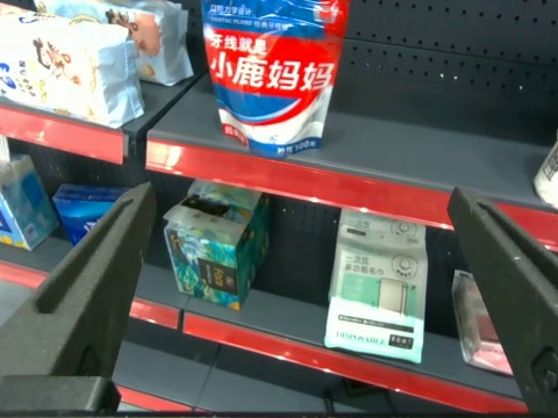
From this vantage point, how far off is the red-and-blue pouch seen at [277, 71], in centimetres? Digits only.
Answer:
39.2
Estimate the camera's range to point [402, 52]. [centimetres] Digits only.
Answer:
60.4
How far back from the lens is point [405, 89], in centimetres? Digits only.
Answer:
59.9
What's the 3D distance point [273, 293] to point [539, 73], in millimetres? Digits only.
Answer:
573
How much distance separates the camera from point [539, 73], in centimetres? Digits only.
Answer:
57.4
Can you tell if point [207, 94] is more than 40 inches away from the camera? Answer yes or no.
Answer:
No.
